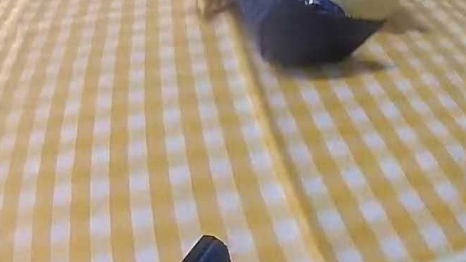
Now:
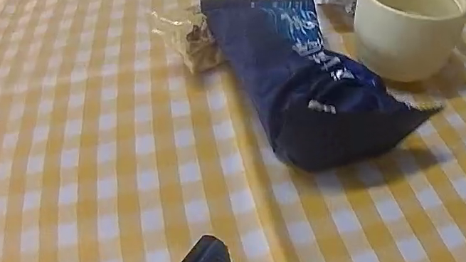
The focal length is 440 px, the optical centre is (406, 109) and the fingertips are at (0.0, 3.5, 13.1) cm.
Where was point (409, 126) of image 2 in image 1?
[360, 36]
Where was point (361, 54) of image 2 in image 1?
out of view
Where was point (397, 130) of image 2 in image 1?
[350, 39]
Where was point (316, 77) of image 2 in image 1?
[294, 3]
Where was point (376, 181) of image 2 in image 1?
[335, 75]
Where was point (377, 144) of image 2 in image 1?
[334, 44]
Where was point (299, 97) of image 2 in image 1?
[281, 13]
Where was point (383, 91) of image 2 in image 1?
[342, 13]
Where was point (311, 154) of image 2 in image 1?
[288, 51]
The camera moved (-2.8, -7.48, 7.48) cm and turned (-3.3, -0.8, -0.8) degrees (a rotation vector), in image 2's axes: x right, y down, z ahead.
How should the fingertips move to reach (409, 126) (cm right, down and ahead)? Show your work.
Match in image 1: (360, 36)
Lens distortion: small
Without the rotation = (360, 36) rotated by (3.3, 0.8, 0.8) degrees = (367, 9)
Parallax in y = 9 - 126 = -117 px
Pixels from centre = 9 - 109 = -100 px
Depth = (focal length * move down - pixels from centre * move ahead) / parallax = (440 * (-7.48) - (-100) * 7.48) / (-117) = (-3291.2 - (-748)) / (-117) = -2543.2 / (-117) = 21.7 cm
Right of the camera = (x - centre x) * depth / focal length = (409 - 406) * 21.7 / 440 = 0.1 cm
Down from the camera = (y - centre y) * depth / focal length = (126 - 109) * 21.7 / 440 = 0.8 cm
From the fingertips = (right, down, depth) - fingertips = (0.1, 0.8, 21.7) - (0.0, 3.5, 13.1) = (0.1, -2.7, 8.6) cm
Between the fingers? no
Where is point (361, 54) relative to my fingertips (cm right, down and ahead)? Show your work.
Match in image 1: out of view, so can't triangulate
Estimated depth ~ 27.2 cm
Right of the camera = (x - centre x) * depth / focal length = (361 - 406) * 27.2 / 440 = -2.8 cm
Down from the camera = (y - centre y) * depth / focal length = (54 - 109) * 27.2 / 440 = -3.4 cm
From the fingertips = (right, down, depth) - fingertips = (-2.8, -3.4, 27.2) - (0.0, 3.5, 13.1) = (-2.8, -6.9, 14.1) cm
Between the fingers? no
